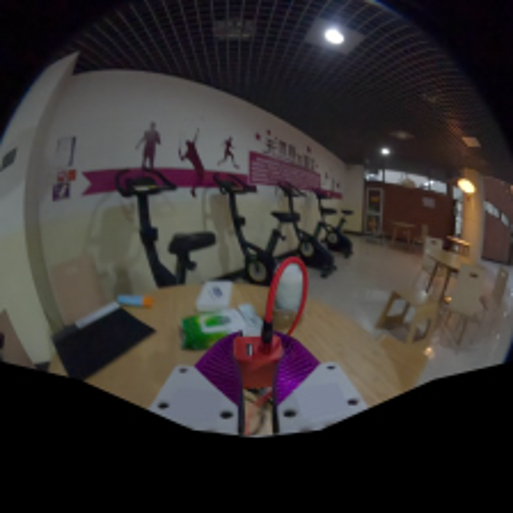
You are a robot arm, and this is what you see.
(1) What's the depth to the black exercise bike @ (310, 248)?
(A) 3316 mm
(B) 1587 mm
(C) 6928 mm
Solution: A
